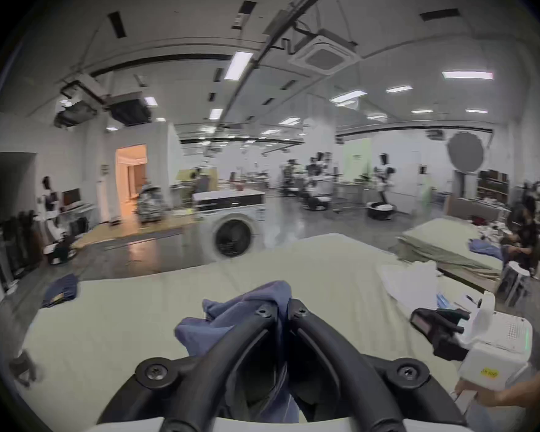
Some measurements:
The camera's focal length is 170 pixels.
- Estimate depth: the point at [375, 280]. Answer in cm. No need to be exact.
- roughly 65 centimetres
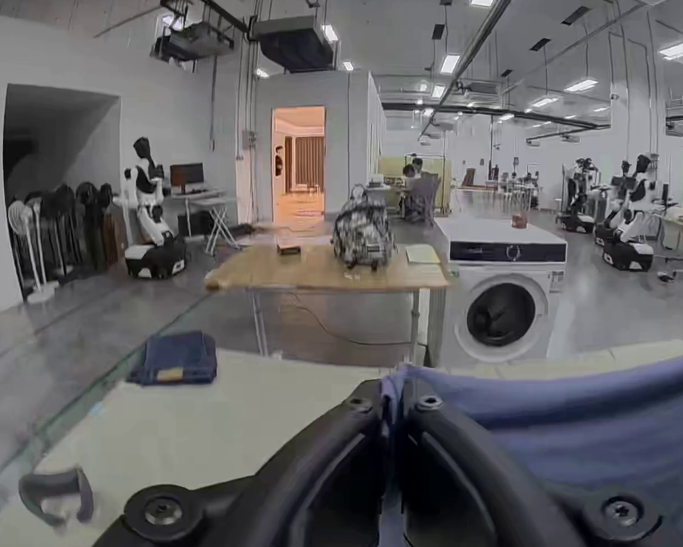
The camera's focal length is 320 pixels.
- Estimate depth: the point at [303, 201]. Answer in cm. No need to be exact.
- roughly 687 centimetres
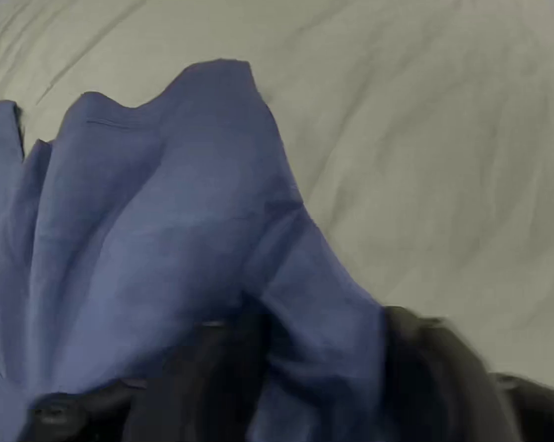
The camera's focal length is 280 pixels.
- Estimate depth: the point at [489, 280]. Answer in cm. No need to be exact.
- roughly 10 centimetres
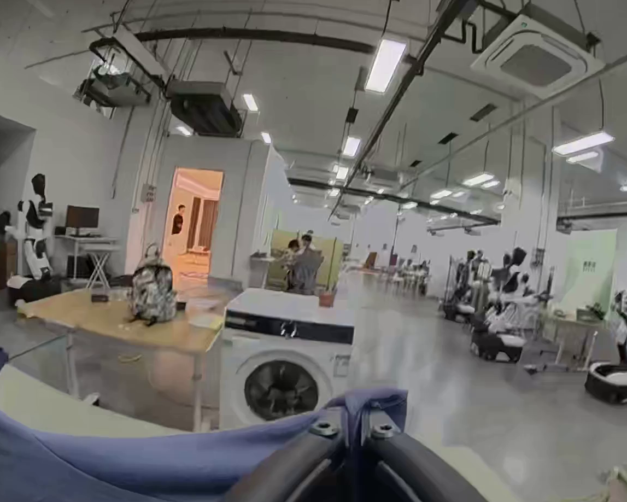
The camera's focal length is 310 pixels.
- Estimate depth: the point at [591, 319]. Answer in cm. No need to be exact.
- roughly 301 centimetres
